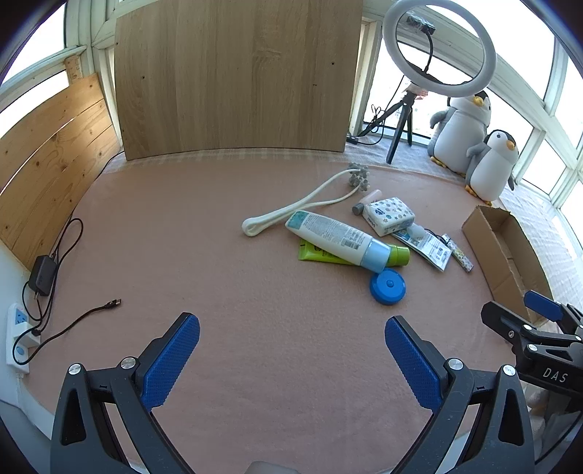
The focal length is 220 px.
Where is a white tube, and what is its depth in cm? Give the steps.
Location: (347, 242)
Endpoints: (291, 216), (387, 261)
Span in pixels = √((387 − 291)² + (261 − 216)²) = 106 px
Actual span ≈ 14.0 cm
Depth = focal length × actual span / span in pixels = 220 × 14.0 / 106 = 29.1 cm
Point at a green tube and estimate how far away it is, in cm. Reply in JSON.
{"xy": [308, 251], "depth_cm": 29.8}
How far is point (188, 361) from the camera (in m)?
0.205
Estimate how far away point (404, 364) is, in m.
0.082
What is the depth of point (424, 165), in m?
0.507
